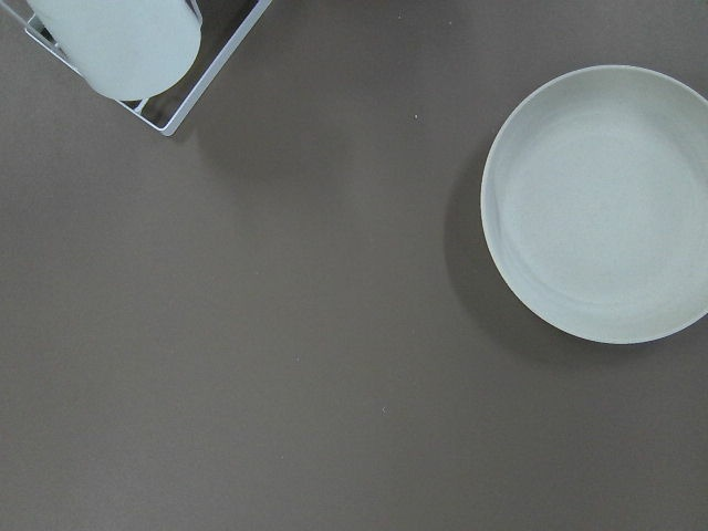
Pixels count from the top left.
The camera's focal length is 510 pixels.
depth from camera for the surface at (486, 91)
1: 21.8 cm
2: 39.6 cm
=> 2
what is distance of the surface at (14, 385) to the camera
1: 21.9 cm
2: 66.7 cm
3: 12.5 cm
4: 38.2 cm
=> 4
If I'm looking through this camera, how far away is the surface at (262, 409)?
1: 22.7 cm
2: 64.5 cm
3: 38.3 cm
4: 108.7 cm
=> 3
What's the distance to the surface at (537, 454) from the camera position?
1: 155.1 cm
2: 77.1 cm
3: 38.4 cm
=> 3
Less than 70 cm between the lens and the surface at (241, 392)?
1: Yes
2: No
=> 1
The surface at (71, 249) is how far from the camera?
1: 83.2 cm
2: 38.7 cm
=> 2
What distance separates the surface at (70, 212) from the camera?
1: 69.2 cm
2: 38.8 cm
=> 2
